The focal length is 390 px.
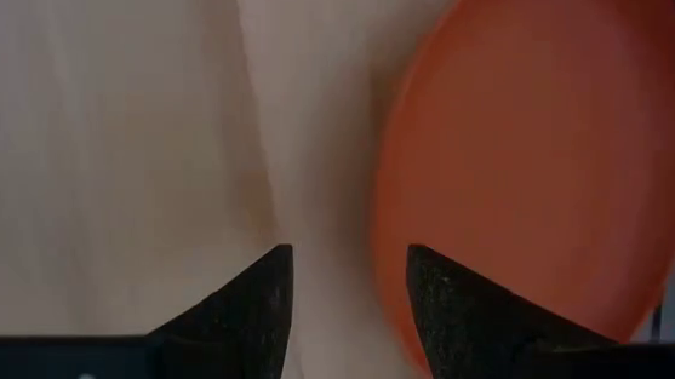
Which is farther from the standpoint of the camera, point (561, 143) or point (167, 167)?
point (561, 143)

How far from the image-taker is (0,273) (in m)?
0.104

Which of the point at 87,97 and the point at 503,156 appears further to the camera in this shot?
the point at 503,156

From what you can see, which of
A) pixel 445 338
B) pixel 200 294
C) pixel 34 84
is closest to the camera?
pixel 445 338

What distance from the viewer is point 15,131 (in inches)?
4.01

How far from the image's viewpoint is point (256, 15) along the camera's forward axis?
129mm

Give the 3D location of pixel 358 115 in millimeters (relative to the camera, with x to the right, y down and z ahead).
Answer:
(8, -28, 150)

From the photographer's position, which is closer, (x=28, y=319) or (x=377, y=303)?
(x=28, y=319)

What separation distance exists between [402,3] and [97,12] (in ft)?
0.348

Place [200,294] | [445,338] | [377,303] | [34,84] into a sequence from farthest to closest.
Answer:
[377,303] > [200,294] > [34,84] > [445,338]

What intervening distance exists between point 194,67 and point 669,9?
19.0cm

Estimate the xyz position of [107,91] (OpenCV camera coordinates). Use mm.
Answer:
(-67, -29, 111)

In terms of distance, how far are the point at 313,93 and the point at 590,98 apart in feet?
0.414

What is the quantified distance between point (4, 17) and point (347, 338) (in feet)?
0.501

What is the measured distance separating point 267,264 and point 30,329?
7.8 centimetres

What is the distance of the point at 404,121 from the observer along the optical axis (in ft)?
0.486

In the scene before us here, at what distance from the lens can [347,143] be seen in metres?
0.150

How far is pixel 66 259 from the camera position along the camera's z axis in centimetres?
11.1

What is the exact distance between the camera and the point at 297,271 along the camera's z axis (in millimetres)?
146

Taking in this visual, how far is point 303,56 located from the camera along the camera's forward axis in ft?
0.452

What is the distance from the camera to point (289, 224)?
14.2 cm

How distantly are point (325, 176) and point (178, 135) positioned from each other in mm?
53

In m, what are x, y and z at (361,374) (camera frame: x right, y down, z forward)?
(0.010, 0.079, 0.166)
